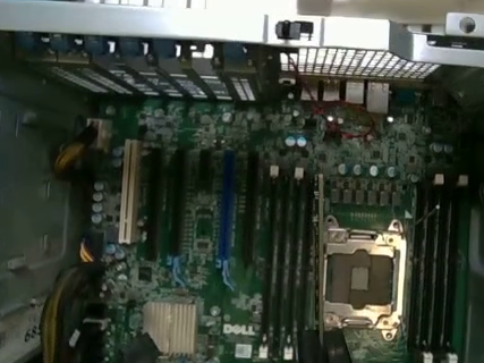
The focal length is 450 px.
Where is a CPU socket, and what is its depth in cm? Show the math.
Position in the image: (365, 261)
Edges: (360, 327), (367, 230)
Size in the image = √((367 - 360)² + (327 - 230)²) = 97 px
True size ≈ 8.3 cm
Depth = focal length × true size / size in the image = 450 × 8.3 / 97 = 38.5 cm
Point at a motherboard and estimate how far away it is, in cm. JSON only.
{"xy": [257, 222], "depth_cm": 38.1}
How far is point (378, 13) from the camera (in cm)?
40.0
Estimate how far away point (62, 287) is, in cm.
29.8
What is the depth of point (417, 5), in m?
0.394
